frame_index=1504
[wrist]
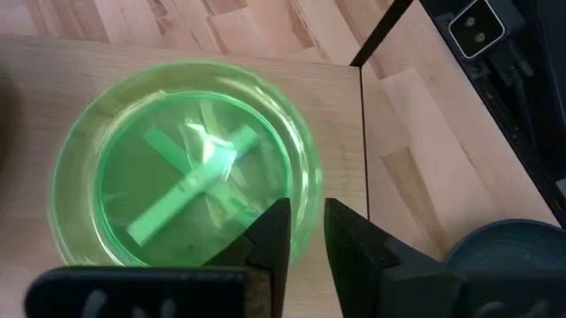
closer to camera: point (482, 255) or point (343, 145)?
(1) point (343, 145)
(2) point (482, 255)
1

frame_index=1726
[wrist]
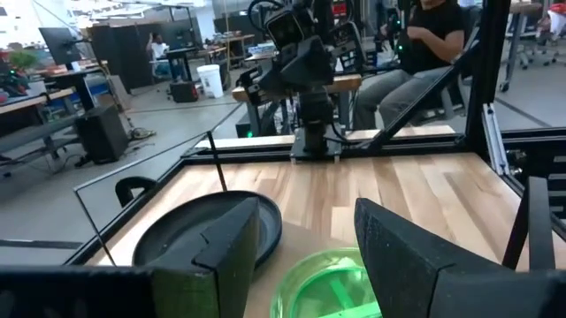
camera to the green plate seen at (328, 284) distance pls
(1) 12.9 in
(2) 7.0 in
1

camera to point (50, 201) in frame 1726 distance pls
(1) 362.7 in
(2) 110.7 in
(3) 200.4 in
2

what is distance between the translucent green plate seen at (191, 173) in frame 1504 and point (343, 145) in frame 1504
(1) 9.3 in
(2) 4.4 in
2

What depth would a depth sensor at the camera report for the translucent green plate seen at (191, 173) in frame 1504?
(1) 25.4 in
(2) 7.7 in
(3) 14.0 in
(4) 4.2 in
2

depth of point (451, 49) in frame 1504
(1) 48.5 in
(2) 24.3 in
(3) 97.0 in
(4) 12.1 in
4

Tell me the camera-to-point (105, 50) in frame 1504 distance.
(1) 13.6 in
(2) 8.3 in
2

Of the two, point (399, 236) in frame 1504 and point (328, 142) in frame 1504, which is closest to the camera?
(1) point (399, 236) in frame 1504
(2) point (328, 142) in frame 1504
2

